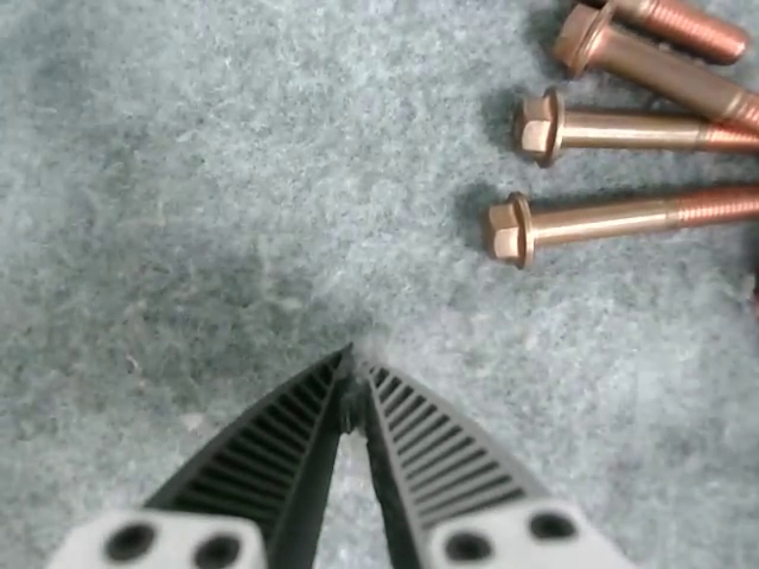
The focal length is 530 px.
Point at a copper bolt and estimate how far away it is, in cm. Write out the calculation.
Pixel: (515, 231)
Endpoints: (483, 230), (708, 224)
Size in the image = sqrt((708 - 483)^2 + (230 - 224)^2) = 225 px
Physical size: about 5.6 cm
Depth = focal length * physical size / size in the image = 530 * 5.6 / 225 = 13.2 cm
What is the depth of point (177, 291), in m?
0.153
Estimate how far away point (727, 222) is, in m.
0.136
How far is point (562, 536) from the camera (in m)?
0.073
